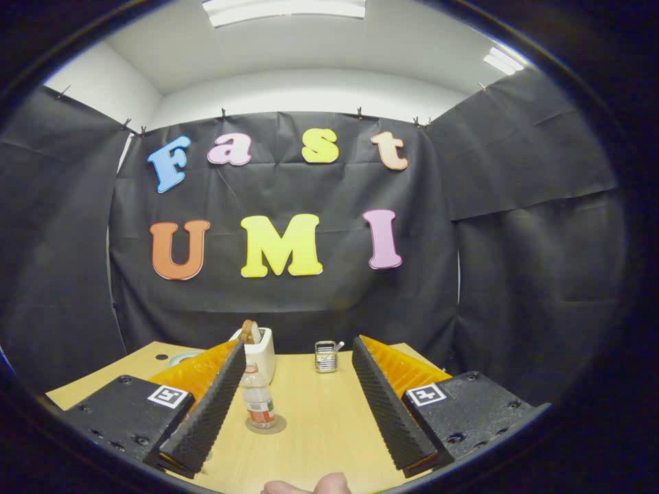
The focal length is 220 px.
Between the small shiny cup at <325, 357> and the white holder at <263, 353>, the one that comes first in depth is the white holder.
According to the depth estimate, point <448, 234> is 104.7 centimeters from the camera.
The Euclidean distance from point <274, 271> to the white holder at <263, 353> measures 45.1 centimeters.
